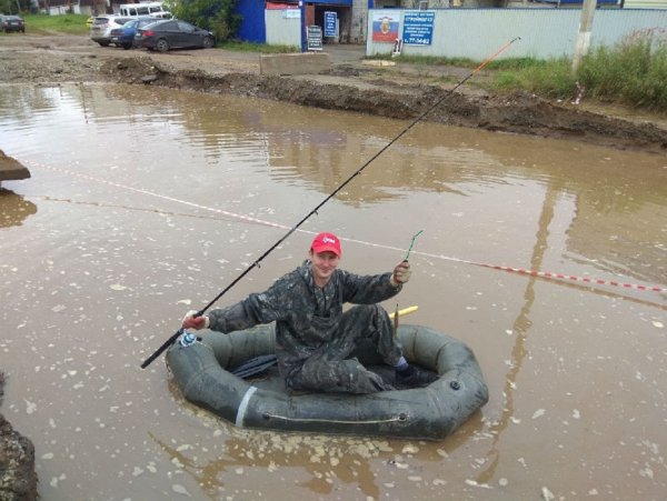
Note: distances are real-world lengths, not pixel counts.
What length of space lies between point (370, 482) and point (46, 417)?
2.53 m

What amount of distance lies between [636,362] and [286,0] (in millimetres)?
31156

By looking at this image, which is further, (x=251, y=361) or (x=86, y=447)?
(x=251, y=361)

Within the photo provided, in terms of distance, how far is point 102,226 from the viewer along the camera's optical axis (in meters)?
7.99

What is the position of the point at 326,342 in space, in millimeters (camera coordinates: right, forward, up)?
(-54, 4328, -693)

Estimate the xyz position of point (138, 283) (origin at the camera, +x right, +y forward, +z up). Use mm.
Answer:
(-2184, 6453, -373)

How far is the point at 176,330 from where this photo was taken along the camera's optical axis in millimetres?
5562

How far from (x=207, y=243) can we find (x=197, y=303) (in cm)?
160

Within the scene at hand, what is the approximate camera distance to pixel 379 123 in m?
15.3

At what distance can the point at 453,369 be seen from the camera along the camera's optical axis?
4488mm

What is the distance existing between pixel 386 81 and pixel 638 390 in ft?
48.8

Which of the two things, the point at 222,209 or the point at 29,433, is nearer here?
the point at 29,433

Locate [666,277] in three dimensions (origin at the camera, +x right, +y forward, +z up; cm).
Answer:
(396, 686, -32)

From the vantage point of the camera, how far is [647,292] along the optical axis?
255 inches

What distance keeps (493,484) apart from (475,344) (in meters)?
1.75

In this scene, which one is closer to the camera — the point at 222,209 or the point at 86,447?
the point at 86,447

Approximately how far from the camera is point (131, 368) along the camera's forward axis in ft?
16.5

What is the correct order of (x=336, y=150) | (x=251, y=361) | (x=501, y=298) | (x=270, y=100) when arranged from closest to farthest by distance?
1. (x=251, y=361)
2. (x=501, y=298)
3. (x=336, y=150)
4. (x=270, y=100)

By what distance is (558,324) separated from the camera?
5883 mm

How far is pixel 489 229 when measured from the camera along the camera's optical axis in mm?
8203

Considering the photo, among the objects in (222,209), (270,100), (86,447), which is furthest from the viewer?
(270,100)

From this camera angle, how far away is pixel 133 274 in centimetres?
665

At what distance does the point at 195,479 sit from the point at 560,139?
40.5 ft
